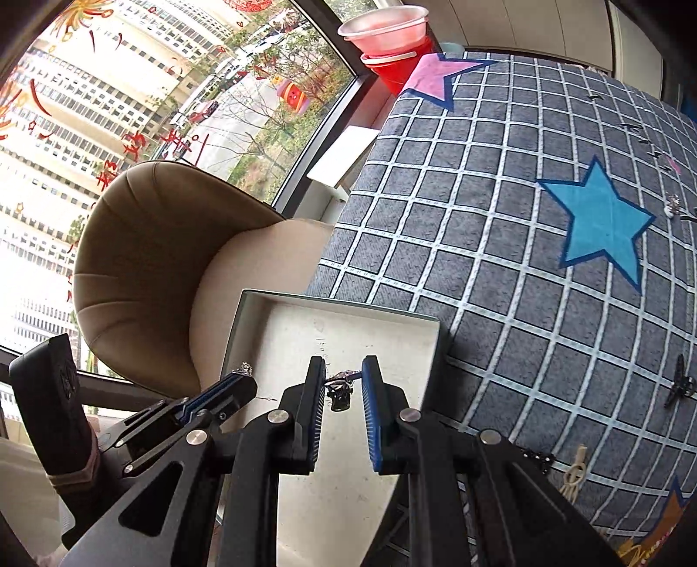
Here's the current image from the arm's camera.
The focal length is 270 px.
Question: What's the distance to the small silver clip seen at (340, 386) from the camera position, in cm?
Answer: 12.9 cm from the camera.

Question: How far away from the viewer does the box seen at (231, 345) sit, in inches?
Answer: It's 10.7 in away.

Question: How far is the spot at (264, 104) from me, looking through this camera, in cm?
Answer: Looks like 78.4 cm.

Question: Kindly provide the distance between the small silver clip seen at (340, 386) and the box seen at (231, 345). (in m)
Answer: Looks like 0.187 m.

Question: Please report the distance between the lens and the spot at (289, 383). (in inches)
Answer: It's roughly 10.0 in from the lens.

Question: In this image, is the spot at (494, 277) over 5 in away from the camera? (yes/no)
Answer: yes

